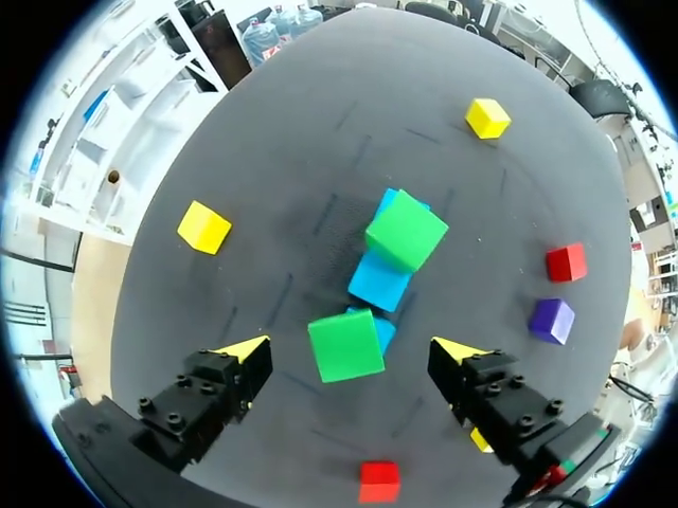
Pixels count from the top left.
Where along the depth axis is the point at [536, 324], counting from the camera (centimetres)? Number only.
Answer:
13.5
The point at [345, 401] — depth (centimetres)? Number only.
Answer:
14.4
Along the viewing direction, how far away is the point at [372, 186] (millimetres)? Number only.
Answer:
169
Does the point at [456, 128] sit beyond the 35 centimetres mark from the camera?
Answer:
No
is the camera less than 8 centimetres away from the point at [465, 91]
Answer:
No
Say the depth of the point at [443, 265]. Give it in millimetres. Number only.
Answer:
156
